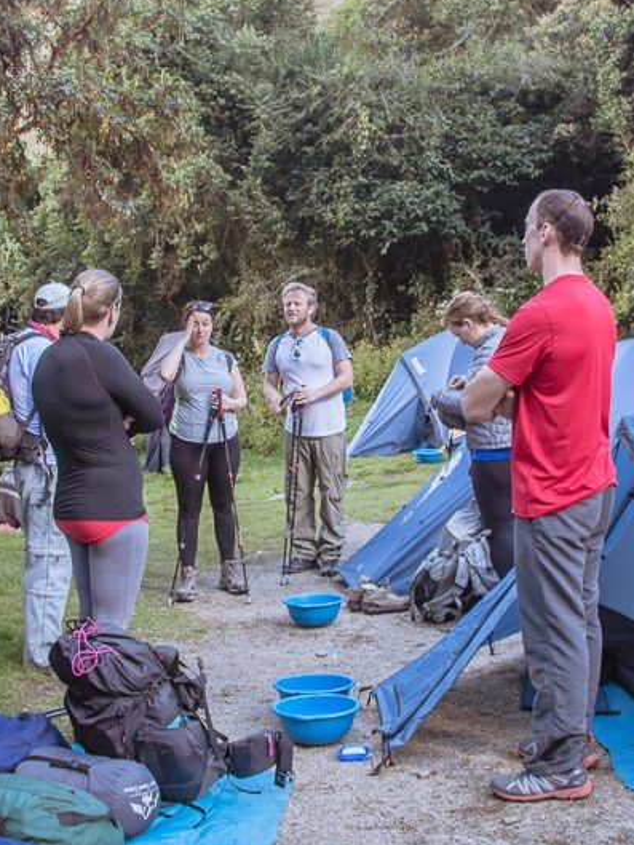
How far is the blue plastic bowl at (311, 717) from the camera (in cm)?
451.2
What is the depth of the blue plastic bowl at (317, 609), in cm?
629.3
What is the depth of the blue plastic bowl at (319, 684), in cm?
484.4
